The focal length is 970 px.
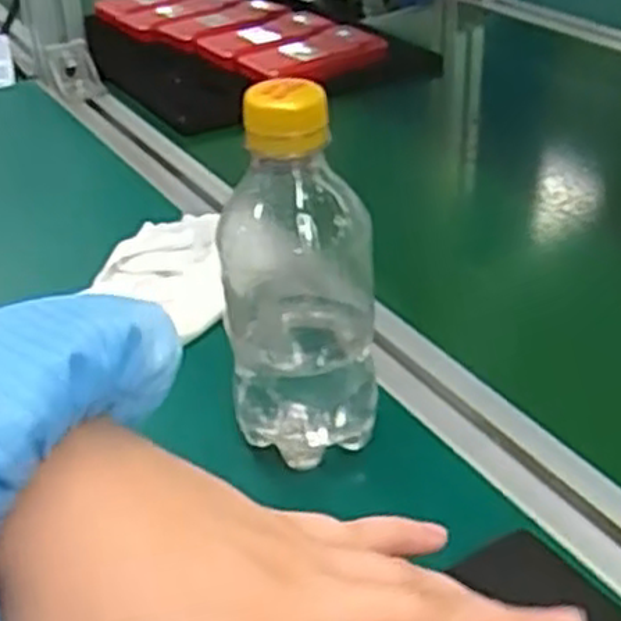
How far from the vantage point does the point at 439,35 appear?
1104mm

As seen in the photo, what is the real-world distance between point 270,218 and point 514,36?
77.0 centimetres

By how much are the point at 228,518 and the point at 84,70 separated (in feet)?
2.15

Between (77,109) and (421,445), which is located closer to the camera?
(421,445)

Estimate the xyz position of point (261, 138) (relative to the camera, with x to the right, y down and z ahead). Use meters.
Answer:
(-0.018, -0.063, 0.353)

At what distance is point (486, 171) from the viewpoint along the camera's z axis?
122.4cm

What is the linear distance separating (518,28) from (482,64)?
0.189 ft

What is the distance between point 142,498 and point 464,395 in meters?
0.23

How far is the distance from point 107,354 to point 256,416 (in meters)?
0.17

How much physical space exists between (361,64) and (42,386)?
678 mm

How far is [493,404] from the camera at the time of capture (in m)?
0.46

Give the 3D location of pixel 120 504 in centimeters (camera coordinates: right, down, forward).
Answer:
(-5.2, 5.3, 26.3)

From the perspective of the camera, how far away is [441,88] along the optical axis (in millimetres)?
1133

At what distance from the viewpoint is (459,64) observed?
1109 millimetres

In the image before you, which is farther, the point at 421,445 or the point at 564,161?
the point at 564,161

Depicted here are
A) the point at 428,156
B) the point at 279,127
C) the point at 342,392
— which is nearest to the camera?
the point at 279,127

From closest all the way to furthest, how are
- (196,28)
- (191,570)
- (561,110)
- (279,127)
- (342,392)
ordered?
(191,570)
(279,127)
(342,392)
(196,28)
(561,110)

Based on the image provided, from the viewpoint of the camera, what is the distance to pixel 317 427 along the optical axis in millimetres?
412

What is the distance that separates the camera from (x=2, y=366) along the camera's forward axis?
0.24 metres

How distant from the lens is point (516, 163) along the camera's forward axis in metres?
1.20

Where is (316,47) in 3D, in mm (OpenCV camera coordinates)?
(5, -230, 842)

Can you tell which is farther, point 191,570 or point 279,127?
point 279,127

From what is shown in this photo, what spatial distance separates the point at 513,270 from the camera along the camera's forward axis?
4.111 feet
